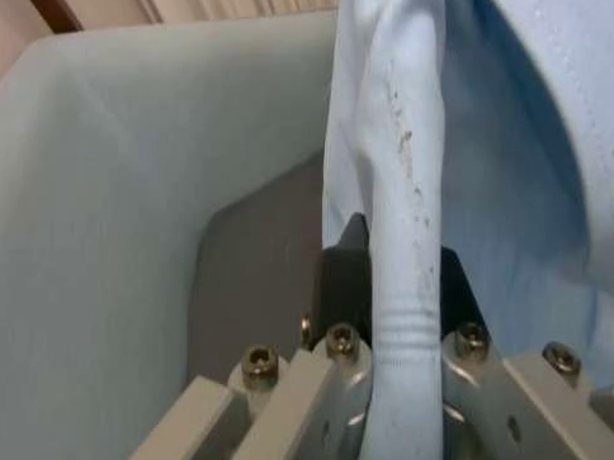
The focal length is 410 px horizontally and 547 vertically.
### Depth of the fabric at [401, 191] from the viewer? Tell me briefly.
About 4.0 in.

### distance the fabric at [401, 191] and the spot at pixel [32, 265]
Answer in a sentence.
They're about 22.7 in apart.

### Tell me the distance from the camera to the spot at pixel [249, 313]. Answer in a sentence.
The spot at pixel [249, 313] sits about 29.7 in away.

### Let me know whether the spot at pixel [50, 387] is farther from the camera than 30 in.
no

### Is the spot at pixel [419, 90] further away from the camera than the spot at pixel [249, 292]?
no

